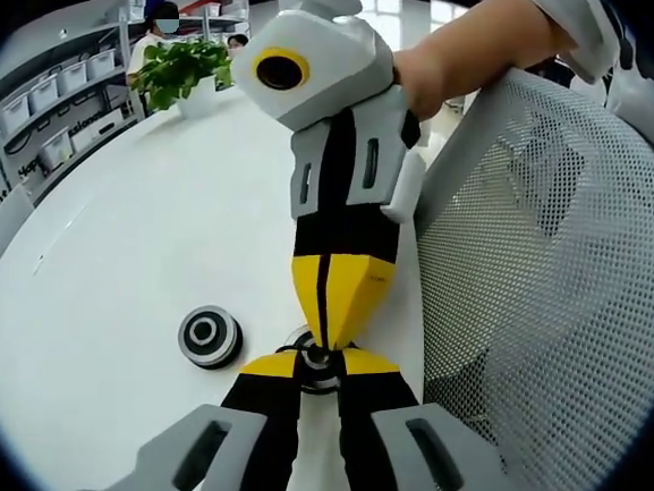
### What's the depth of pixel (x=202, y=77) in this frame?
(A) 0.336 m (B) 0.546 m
B

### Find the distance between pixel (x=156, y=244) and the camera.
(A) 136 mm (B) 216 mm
B

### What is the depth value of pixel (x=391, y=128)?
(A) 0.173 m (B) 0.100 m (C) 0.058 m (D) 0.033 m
B

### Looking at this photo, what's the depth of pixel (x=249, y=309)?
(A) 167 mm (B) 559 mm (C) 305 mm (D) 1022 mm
A

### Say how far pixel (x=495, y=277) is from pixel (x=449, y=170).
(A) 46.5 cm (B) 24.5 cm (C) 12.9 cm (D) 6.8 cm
C

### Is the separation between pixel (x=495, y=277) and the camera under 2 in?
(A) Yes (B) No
B

